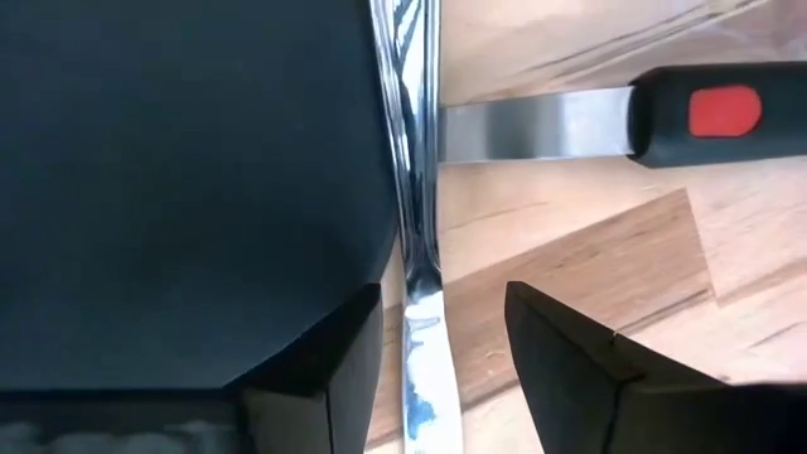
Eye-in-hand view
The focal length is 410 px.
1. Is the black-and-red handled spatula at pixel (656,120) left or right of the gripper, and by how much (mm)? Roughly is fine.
53 millimeters to the right
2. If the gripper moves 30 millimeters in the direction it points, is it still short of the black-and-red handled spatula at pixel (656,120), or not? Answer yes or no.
no
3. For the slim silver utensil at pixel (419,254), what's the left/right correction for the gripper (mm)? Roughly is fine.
8 millimeters to the left
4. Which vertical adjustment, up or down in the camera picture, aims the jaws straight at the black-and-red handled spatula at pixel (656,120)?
up
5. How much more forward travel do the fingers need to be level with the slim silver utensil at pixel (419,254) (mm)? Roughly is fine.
11 millimeters
